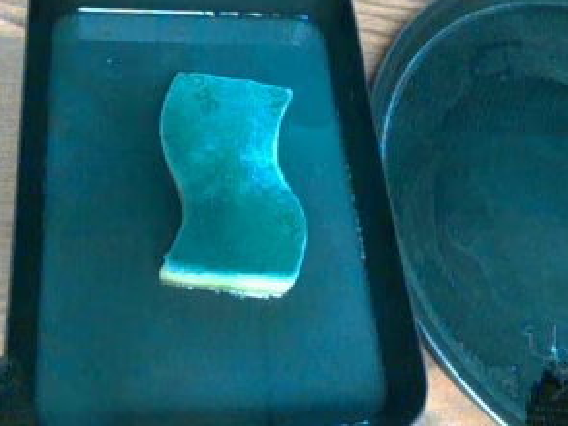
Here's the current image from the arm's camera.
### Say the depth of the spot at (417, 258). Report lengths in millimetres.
359 mm.

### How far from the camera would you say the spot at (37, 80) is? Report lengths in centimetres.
35.0 cm.

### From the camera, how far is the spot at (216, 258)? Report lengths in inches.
12.2 in.

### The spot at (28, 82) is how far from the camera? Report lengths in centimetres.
32.6 cm.

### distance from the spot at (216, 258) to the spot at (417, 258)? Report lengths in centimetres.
12.0 cm.

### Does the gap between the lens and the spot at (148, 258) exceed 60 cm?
No.

